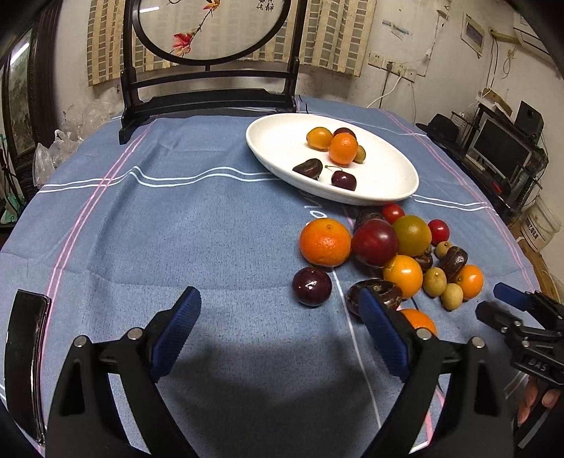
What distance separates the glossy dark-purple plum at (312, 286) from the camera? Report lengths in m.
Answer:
roughly 0.142 m
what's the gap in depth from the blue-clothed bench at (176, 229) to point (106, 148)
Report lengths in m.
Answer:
roughly 0.099 m
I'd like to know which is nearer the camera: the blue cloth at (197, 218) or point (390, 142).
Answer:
the blue cloth at (197, 218)
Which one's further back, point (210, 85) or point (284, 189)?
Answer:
point (210, 85)
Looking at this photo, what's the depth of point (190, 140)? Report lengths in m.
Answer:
roughly 0.311 m
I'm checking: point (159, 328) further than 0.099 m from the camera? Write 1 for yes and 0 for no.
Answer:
0
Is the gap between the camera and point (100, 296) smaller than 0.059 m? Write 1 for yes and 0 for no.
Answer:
0
